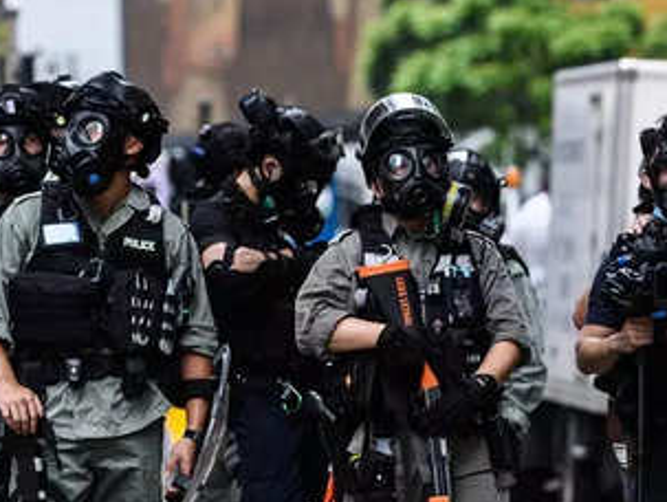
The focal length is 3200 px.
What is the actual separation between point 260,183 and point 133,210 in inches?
34.1

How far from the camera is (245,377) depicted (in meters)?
10.7

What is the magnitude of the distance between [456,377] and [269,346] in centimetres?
127

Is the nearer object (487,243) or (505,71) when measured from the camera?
(487,243)

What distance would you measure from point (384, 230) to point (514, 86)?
64550mm

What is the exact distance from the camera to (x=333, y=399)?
32.1ft

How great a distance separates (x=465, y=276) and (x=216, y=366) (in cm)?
183

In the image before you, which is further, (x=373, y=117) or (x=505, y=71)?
(x=505, y=71)

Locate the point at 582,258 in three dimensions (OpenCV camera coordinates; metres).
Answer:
(1.61, 0.05, 20.73)

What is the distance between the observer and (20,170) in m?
11.2

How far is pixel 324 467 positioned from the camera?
425 inches

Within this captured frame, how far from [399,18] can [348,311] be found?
7017 cm

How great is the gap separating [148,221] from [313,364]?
1.02 meters

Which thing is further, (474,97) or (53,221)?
(474,97)

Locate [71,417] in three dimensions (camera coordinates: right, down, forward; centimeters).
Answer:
(-80, 51, 973)

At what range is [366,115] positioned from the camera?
31.7 feet

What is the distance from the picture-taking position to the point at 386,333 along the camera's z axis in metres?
9.45

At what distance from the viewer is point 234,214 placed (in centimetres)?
1081

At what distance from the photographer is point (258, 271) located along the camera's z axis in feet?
34.8

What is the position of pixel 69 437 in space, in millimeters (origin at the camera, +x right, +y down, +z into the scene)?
(-802, 565, 9707)

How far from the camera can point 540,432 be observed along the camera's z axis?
883 inches
